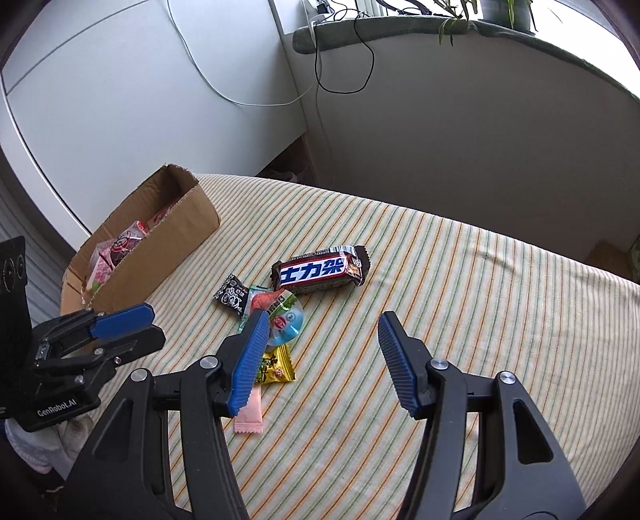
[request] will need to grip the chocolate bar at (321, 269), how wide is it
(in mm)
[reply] 31 millimetres
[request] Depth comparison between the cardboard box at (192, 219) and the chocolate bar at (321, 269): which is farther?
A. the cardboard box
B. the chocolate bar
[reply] A
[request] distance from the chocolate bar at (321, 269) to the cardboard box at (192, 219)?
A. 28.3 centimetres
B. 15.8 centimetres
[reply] B
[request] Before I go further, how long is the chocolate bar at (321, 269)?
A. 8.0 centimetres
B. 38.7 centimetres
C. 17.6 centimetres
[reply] A
